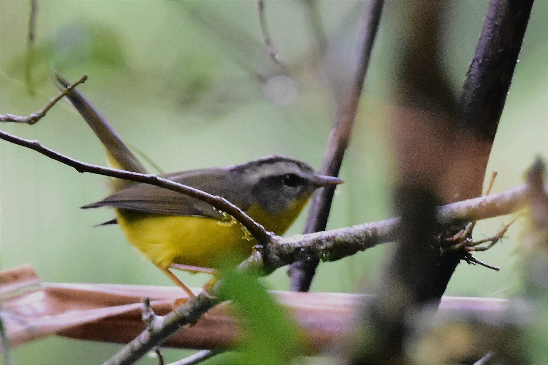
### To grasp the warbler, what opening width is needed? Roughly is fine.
approx. 2in

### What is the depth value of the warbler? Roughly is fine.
approx. 12in

